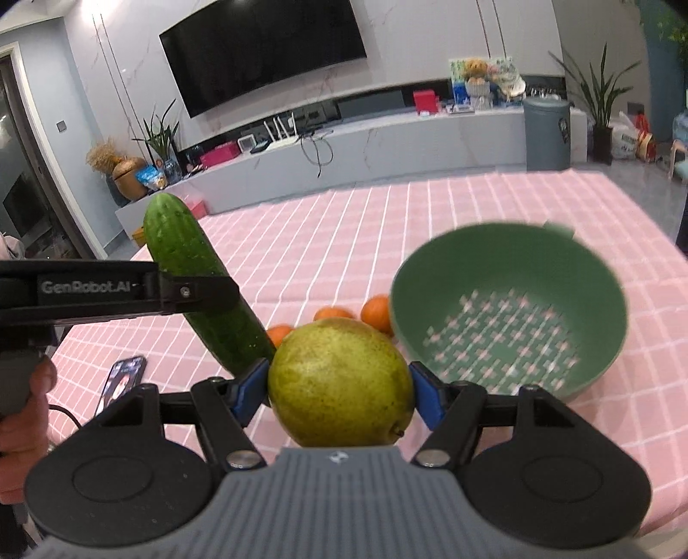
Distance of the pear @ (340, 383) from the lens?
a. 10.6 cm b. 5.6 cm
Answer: a.
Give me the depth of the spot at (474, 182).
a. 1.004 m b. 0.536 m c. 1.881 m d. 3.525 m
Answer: b.
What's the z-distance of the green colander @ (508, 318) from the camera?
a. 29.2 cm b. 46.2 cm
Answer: a.
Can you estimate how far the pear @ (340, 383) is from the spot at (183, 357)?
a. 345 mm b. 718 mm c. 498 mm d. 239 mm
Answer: a.
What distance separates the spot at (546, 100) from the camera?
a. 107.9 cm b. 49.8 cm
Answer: a.
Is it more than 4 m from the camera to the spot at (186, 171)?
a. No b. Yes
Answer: a.
